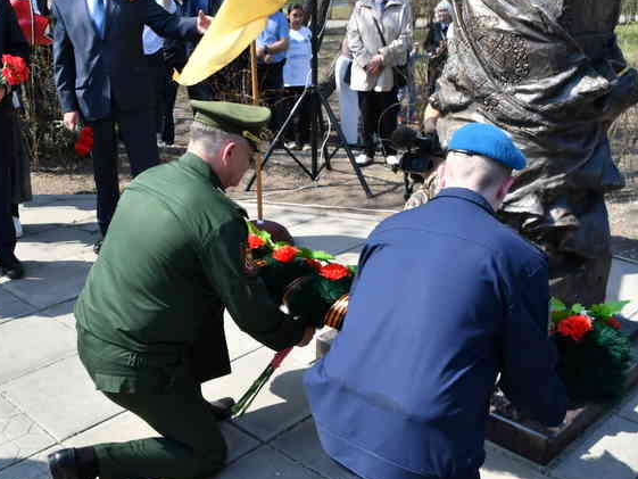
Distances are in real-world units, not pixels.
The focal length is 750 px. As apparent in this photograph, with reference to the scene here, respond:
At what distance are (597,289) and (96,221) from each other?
3.99 metres

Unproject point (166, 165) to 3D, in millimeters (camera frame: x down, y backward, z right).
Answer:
(-285, -2842, -587)

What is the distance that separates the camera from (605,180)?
388 cm

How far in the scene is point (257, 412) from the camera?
3.53 metres

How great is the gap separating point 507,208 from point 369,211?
2.71 meters

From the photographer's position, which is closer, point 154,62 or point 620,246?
point 620,246

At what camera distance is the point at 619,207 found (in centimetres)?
660

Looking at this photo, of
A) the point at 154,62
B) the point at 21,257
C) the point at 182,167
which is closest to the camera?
the point at 182,167

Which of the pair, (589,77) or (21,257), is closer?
(589,77)

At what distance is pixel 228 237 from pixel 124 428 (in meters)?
1.22

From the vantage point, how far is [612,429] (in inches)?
135

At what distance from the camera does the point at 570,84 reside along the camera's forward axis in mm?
3613

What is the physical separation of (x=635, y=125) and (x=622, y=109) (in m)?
4.15

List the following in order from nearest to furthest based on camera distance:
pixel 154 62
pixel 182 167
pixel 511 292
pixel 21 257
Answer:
1. pixel 511 292
2. pixel 182 167
3. pixel 21 257
4. pixel 154 62

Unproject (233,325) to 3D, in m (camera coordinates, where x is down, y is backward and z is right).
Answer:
(0.51, -4.39, -0.50)

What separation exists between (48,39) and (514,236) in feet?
20.5

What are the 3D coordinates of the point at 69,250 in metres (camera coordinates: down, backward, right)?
(0.09, -5.52, -1.88)

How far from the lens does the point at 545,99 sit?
11.9ft

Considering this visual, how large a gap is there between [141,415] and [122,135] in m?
2.90

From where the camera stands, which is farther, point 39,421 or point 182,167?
point 39,421

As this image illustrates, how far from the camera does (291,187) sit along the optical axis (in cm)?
734

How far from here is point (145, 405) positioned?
281cm

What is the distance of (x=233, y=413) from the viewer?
132 inches
